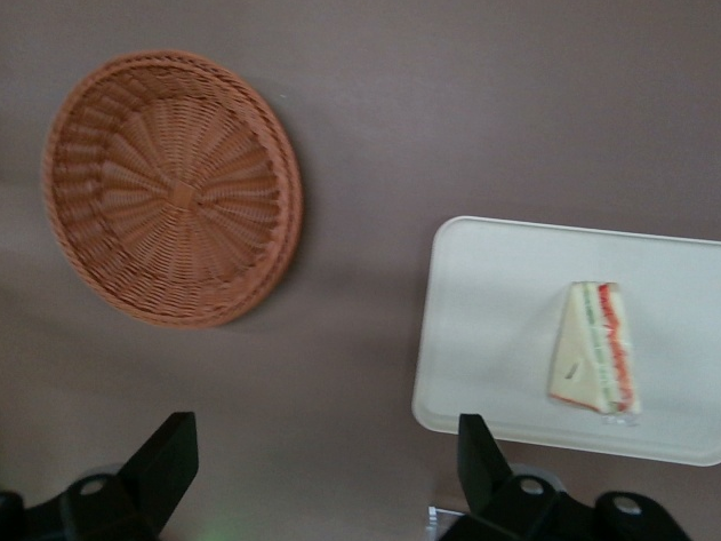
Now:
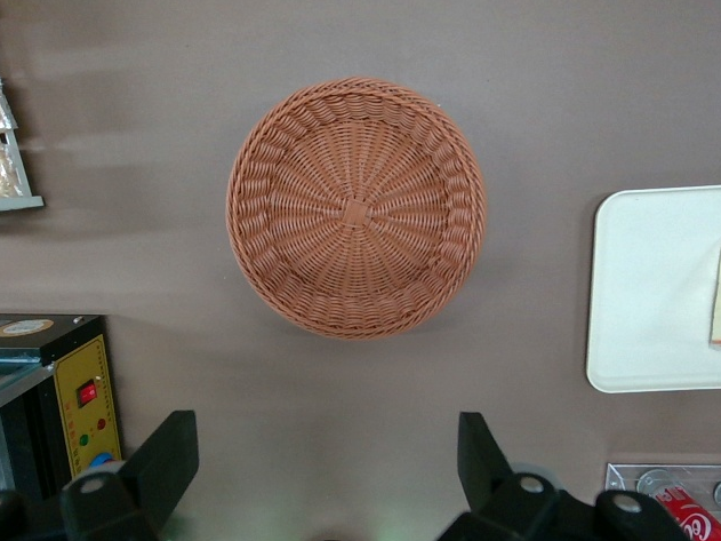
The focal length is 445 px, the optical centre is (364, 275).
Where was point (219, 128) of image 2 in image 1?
[63, 87]
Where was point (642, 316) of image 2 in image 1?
[479, 354]
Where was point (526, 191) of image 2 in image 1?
[366, 201]
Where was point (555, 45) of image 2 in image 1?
[408, 50]
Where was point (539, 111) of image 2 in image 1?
[387, 118]
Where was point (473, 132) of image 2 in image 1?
[316, 129]
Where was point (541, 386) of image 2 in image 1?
[367, 410]
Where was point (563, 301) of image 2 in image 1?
[397, 324]
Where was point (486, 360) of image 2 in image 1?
[312, 374]
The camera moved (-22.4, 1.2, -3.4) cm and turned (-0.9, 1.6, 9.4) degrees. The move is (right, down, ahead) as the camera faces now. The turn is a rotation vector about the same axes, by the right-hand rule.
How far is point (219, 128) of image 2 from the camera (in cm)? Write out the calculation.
Same point in image 1: (63, 87)
Lens distortion: small
Without the rotation = (63, 87) rotated by (0.9, -1.6, -9.4) degrees = (14, 129)
Shift in x = 14 - 219 = -205 px
Pixels from centre = 14 - 364 = -350 px
Depth = (focal length · move right - pixels from centre · move ahead) / shift = (445 · (-22.4) - (-350) · (-3.4)) / (-205) = (-9968 - 1190) / (-205) = -11158 / (-205) = 54.4 cm
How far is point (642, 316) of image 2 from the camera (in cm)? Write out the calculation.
Same point in image 1: (479, 354)
Lens distortion: small
Without the rotation = (479, 354) rotated by (0.9, -1.6, -9.4) degrees = (476, 328)
Shift in x = 476 - 642 = -166 px
Pixels from centre = 476 - 364 = 112 px
Depth = (focal length · move right - pixels from centre · move ahead) / shift = (445 · (-22.4) - 112 · (-3.4)) / (-166) = (-9968 - (-380.8)) / (-166) = -9587.2 / (-166) = 57.8 cm
